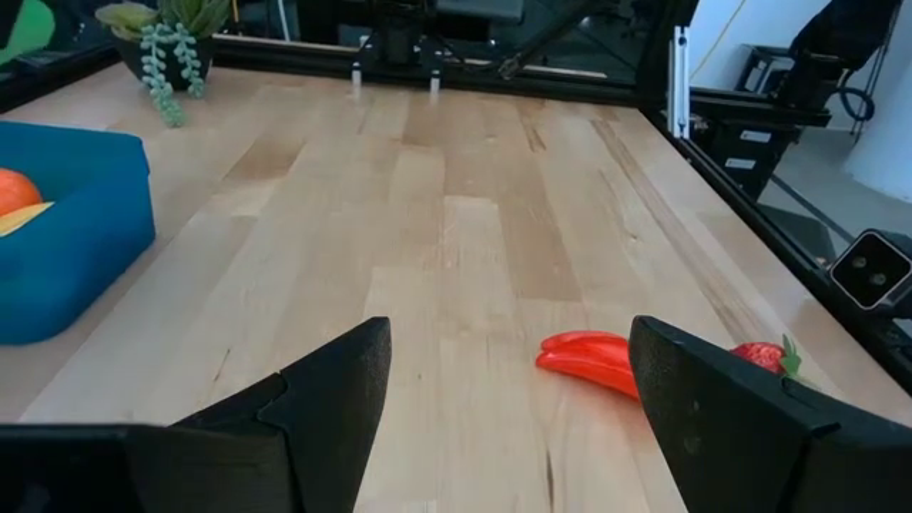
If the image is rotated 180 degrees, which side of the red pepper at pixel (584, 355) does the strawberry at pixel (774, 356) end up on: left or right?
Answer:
Left
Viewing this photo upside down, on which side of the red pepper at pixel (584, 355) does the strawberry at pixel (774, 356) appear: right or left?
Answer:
Left
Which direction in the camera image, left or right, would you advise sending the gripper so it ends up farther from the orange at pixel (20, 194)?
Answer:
Right
